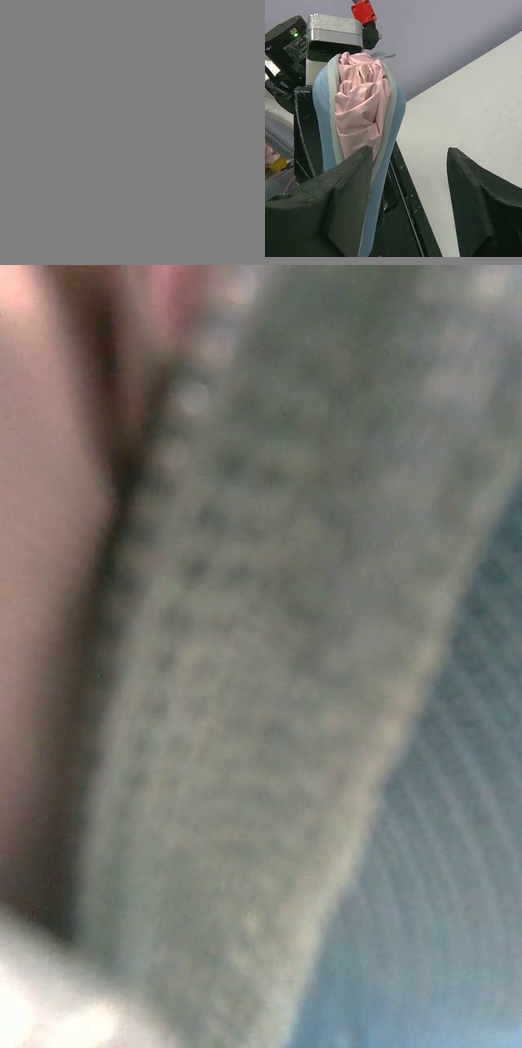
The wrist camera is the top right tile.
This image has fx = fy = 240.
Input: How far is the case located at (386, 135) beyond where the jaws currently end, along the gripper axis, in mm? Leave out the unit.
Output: 13
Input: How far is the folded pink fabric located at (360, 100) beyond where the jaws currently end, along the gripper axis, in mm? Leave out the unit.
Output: 16
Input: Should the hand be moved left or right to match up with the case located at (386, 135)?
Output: left
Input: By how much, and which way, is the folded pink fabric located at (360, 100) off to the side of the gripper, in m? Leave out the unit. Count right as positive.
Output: -0.027
